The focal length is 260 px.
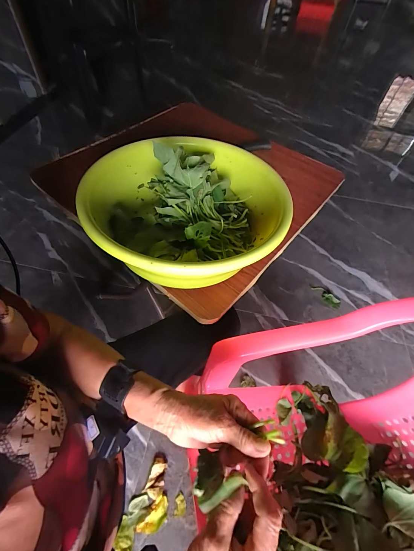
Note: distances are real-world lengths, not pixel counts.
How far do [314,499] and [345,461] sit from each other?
0.075m

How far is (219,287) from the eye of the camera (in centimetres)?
46.8

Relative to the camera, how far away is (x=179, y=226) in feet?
1.565

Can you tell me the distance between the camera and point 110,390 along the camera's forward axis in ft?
0.995

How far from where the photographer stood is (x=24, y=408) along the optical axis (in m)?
0.208

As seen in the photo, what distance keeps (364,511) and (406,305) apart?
0.982ft

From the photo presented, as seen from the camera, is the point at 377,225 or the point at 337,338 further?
the point at 377,225

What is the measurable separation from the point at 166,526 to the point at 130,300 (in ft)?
1.989

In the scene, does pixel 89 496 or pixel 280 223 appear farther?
pixel 280 223

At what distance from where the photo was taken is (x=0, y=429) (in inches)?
7.42

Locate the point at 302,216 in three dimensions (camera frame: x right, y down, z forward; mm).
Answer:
(217, -136, 606)

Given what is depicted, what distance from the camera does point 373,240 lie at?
126.4cm

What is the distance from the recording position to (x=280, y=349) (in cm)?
40.1

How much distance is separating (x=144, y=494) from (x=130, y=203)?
71.3cm

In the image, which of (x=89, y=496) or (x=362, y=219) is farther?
(x=362, y=219)

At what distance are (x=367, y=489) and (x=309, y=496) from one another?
84 mm

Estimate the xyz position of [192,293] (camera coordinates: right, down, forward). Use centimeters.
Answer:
(-2.7, 2.9, 45.3)

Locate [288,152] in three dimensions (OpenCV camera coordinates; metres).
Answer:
(0.232, -0.357, 0.754)

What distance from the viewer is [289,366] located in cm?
90.0

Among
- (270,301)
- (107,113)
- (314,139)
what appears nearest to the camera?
(270,301)

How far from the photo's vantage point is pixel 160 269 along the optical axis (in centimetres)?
34.2

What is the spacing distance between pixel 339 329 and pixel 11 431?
1.352 ft

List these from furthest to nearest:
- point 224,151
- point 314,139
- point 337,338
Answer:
point 314,139 > point 224,151 > point 337,338
